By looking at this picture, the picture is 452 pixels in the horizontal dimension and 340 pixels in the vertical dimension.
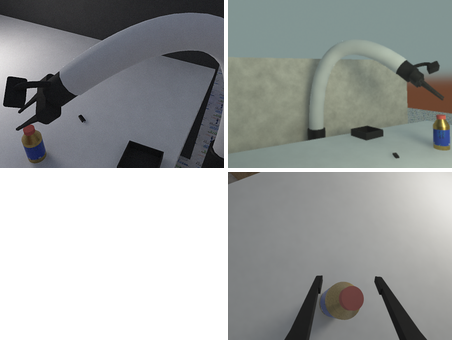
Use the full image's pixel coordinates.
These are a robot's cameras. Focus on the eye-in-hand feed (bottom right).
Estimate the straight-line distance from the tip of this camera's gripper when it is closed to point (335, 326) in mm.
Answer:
186

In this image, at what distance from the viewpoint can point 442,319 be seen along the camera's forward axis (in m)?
0.327

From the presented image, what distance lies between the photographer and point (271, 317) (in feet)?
0.762

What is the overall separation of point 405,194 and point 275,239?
474mm

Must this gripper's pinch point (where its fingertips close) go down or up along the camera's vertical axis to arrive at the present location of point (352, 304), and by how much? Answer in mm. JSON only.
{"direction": "down", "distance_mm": 41}

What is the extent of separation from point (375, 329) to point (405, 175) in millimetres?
586

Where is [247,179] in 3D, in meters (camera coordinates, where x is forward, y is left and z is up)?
(0.325, 0.230, 0.192)

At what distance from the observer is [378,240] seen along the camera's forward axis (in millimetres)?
367

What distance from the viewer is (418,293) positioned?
13.28 inches

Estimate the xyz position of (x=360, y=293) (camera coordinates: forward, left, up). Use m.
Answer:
(0.170, -0.027, -0.048)

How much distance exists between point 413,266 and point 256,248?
0.393 meters

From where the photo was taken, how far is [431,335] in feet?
0.994

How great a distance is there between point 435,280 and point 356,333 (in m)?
0.276

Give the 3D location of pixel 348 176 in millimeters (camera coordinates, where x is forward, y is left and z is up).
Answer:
(433, -27, 265)

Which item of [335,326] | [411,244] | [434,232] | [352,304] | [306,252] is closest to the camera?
[352,304]

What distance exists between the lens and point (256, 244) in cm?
27.2

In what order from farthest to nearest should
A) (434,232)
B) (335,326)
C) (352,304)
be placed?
1. (434,232)
2. (335,326)
3. (352,304)

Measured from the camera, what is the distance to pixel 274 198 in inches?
12.79

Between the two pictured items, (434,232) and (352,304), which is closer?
(352,304)

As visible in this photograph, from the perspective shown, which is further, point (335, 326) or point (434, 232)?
point (434, 232)

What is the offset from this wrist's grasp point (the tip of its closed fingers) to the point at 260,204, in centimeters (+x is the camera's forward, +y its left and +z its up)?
(19.5, 19.7, 14.3)

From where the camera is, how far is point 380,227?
1.267 ft

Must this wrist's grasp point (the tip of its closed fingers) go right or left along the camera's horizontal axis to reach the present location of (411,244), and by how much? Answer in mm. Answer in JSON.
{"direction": "right", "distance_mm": 209}

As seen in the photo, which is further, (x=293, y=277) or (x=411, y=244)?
(x=411, y=244)

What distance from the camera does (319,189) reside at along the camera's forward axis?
37.7cm

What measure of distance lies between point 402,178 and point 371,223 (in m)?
0.296

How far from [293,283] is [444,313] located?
382 millimetres
